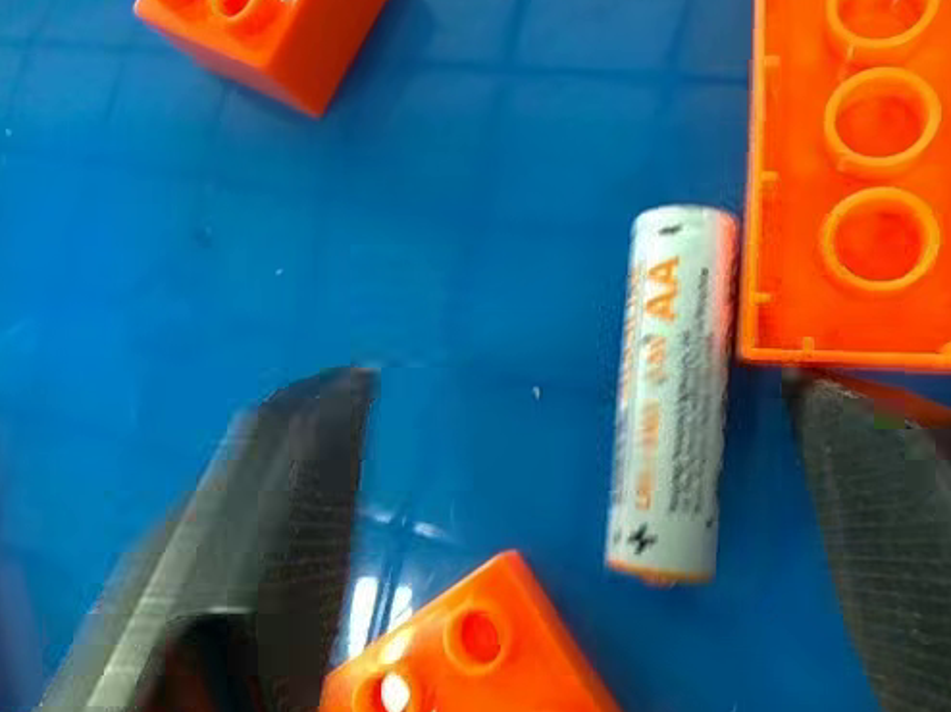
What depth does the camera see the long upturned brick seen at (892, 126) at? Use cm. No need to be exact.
I'd say 9cm.
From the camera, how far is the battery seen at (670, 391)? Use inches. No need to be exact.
I'd estimate 4in.
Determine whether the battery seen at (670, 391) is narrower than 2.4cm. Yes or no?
Yes
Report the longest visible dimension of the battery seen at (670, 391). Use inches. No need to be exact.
It measures roughly 2in.
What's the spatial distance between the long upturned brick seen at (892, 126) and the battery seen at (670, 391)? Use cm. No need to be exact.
Around 4cm, point to point.
